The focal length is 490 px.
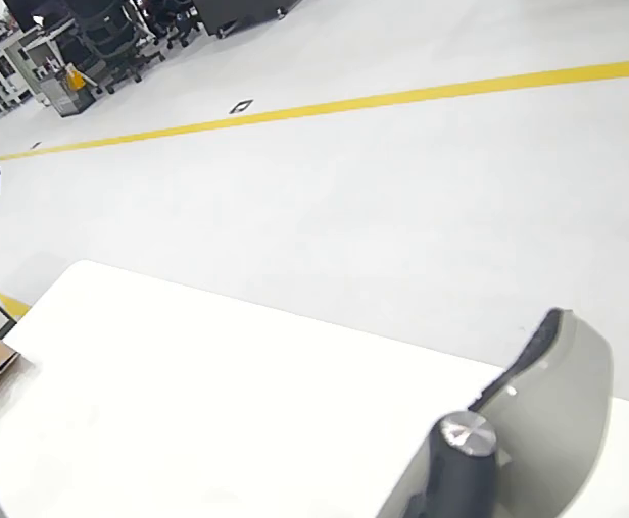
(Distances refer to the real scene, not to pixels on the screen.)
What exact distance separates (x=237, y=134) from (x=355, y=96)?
62.3cm

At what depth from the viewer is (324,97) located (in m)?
2.392

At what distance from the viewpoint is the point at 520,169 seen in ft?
4.965

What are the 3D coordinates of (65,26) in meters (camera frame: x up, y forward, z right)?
(1.734, 3.305, -1.797)

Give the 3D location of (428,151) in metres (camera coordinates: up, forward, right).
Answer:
(0.375, 1.761, 0.380)

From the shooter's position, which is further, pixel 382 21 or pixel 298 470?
pixel 382 21

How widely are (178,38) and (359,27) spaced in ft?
6.320

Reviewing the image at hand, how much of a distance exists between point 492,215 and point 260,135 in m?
1.301

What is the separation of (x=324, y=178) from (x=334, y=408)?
1.540m

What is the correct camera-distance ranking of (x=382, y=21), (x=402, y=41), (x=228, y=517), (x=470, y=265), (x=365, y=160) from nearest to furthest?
(x=228, y=517) → (x=470, y=265) → (x=365, y=160) → (x=402, y=41) → (x=382, y=21)

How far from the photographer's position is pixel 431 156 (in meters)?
1.730

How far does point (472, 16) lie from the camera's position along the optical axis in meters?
2.413

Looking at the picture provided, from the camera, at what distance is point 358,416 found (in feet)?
1.293

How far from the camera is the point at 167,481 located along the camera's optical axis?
0.407 metres

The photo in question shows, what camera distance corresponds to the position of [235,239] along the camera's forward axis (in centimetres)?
181.1

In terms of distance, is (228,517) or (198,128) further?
(198,128)

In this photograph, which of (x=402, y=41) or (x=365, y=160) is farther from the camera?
(x=402, y=41)

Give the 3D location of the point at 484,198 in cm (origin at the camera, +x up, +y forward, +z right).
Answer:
(17.7, 148.0, 47.4)

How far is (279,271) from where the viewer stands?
157.6cm

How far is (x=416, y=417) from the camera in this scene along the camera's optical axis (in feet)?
1.238

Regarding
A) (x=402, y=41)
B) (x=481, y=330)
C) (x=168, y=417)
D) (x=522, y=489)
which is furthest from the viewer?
(x=402, y=41)

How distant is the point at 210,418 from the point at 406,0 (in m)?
2.994

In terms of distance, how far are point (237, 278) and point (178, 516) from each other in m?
1.276
